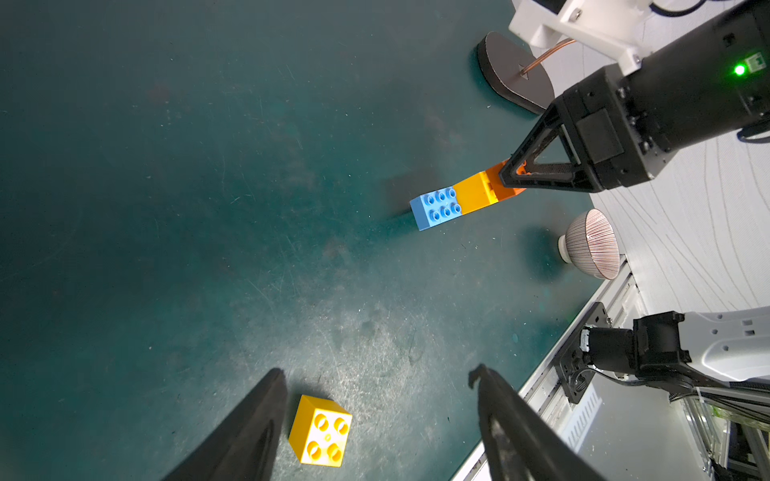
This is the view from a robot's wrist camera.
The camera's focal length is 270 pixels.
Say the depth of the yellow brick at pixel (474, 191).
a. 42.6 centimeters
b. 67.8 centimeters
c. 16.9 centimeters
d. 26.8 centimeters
d
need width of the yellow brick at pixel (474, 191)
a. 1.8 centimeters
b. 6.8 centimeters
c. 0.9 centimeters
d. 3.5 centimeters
d
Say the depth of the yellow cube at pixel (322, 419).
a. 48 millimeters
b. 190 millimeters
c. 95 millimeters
b
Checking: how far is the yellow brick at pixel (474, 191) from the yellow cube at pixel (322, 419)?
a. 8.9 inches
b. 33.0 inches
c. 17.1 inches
a
